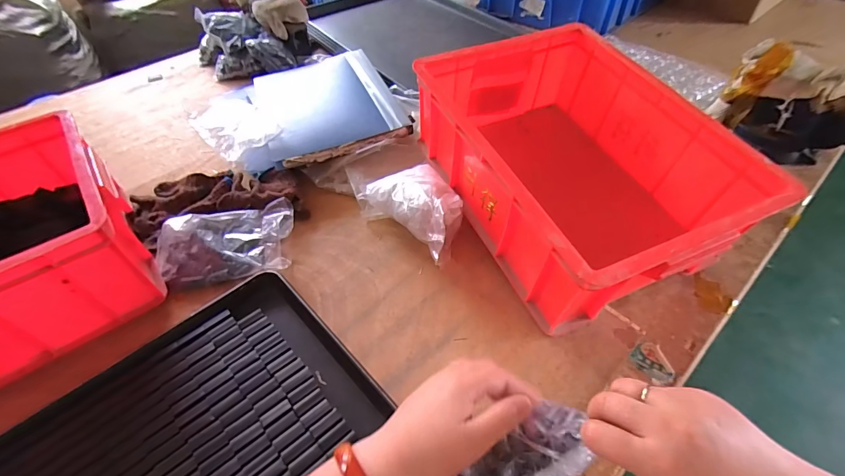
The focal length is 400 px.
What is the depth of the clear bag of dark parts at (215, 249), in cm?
55.6
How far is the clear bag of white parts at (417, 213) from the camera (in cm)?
57.5
